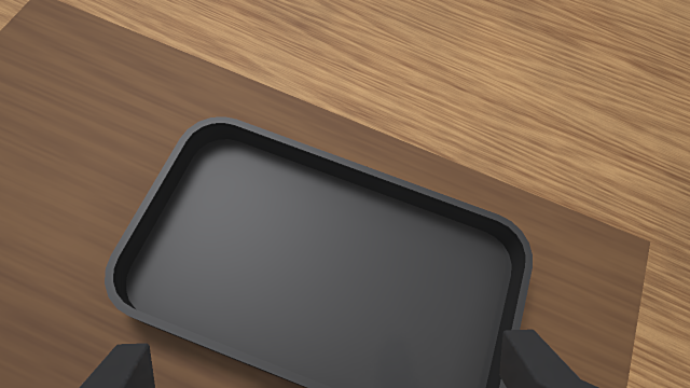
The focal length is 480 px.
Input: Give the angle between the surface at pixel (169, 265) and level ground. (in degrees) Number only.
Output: 0
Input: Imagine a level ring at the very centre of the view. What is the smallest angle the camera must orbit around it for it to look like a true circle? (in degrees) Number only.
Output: 24
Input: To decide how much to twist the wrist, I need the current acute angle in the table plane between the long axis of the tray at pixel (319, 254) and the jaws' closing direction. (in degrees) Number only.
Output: 22
